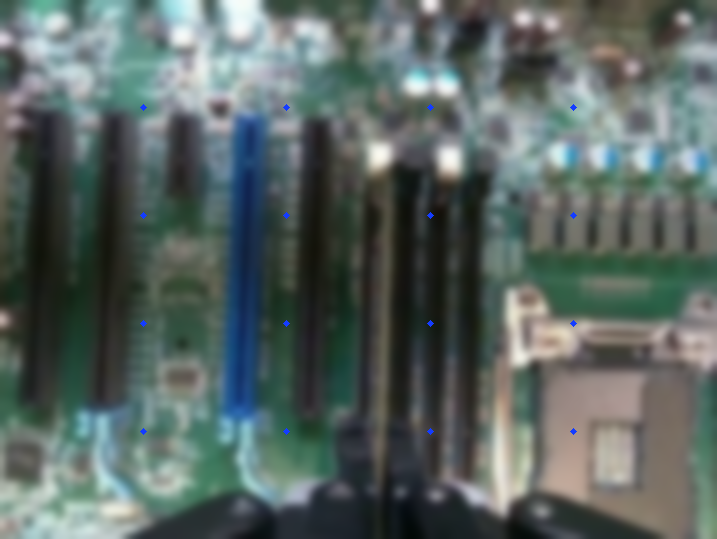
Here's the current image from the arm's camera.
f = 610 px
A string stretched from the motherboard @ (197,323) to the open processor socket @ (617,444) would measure 13.5cm.
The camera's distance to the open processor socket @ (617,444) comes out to 19.0cm.
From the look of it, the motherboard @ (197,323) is 18.5cm from the camera.
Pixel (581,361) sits 18.9cm from the camera.
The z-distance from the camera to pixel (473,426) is 18.4cm.
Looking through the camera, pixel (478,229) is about 18.8cm away.
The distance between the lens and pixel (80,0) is 18.8cm.
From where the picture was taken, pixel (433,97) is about 19.0cm away.
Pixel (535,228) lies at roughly 19.0cm from the camera.
